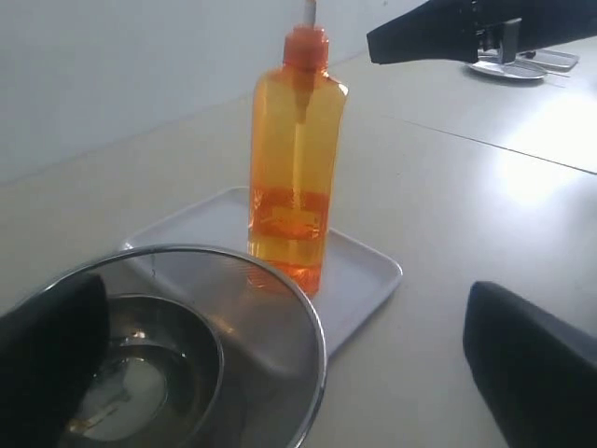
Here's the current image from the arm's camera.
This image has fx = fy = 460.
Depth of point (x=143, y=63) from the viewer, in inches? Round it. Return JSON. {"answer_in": 28}
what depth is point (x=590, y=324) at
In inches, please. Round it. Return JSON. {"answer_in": 17}
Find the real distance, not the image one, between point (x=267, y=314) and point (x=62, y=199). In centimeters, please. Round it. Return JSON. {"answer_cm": 36}
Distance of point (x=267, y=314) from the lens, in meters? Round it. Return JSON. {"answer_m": 0.38}
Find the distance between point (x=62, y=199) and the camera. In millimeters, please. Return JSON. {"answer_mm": 587}
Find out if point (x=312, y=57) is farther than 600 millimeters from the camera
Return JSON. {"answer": false}
